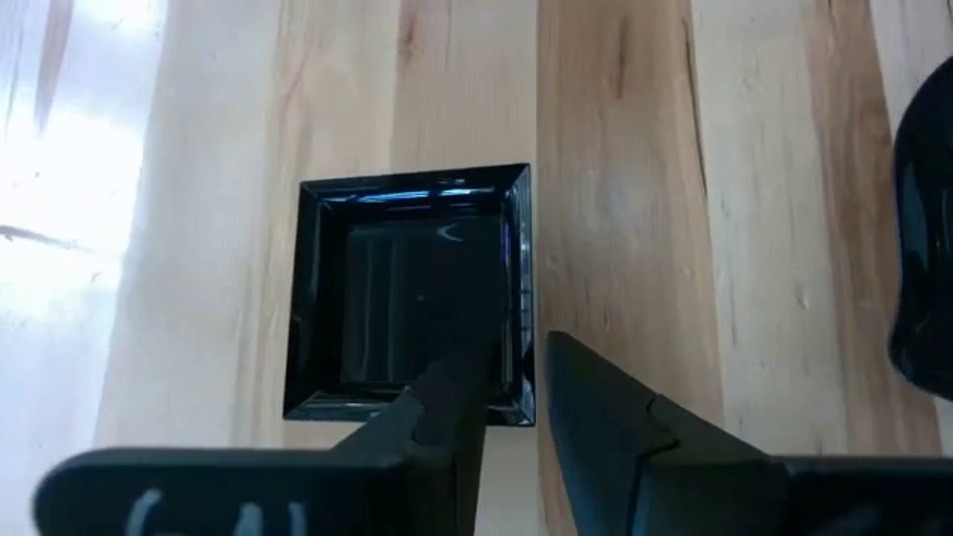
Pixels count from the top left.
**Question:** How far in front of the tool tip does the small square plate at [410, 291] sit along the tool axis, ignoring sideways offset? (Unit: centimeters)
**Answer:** 1.6

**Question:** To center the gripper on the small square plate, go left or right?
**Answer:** left

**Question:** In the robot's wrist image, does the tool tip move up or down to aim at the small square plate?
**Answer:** up

